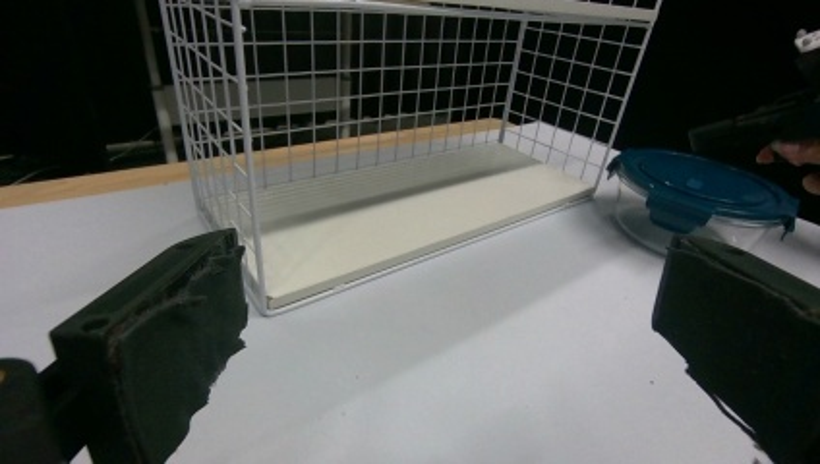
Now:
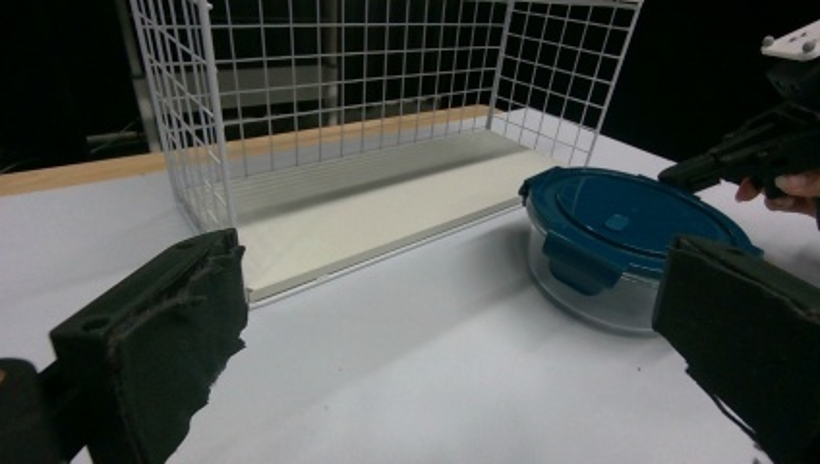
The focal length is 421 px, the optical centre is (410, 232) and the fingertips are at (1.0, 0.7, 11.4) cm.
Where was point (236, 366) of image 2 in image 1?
[251, 372]
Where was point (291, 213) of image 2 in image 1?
[309, 224]
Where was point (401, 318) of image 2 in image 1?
[417, 326]
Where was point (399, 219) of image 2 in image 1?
[415, 230]
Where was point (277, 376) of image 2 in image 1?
[293, 382]
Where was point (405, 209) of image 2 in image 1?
[420, 220]
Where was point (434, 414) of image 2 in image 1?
[448, 420]
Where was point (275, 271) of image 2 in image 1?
[294, 280]
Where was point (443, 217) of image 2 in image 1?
[458, 229]
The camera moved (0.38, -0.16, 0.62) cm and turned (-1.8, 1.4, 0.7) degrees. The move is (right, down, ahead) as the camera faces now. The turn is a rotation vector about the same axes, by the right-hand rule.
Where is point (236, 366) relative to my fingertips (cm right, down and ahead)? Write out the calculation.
Same point in image 1: (251, 372)
Lens distortion: small
Corrected for the turn = (251, 372) rotated by (1.8, -1.4, -0.7) degrees = (242, 361)
Shift in x = 242 − 236 = 6 px, too small to triangulate
Depth ≈ 23.6 cm
Right of the camera = (x − centre x) × depth ÷ focal length = (236 − 410) × 23.6 ÷ 421 = -9.8 cm
Down from the camera = (y − centre y) × depth ÷ focal length = (366 − 232) × 23.6 ÷ 421 = 7.5 cm
Offset = (right, down, depth) − fingertips = (-9.8, 7.5, 23.6) − (1.0, 0.7, 11.4) = (-10.8, 6.8, 12.2) cm
Would the fingertips close on that exact spot? no
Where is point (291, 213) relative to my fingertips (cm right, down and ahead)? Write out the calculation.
Same point in image 1: (309, 224)
Lens distortion: small
Corrected for the turn = (309, 224) rotated by (1.8, -1.4, -0.7) degrees = (298, 212)
Shift in x = 298 − 291 = 7 px, too small to triangulate
Depth ≈ 34.8 cm
Right of the camera = (x − centre x) × depth ÷ focal length = (291 − 410) × 34.8 ÷ 421 = -9.8 cm
Down from the camera = (y − centre y) × depth ÷ focal length = (213 − 232) × 34.8 ÷ 421 = -1.6 cm
Offset = (right, down, depth) − fingertips = (-9.8, -1.6, 34.8) − (1.0, 0.7, 11.4) = (-10.8, -2.3, 23.4) cm
Would the fingertips close on that exact spot? no
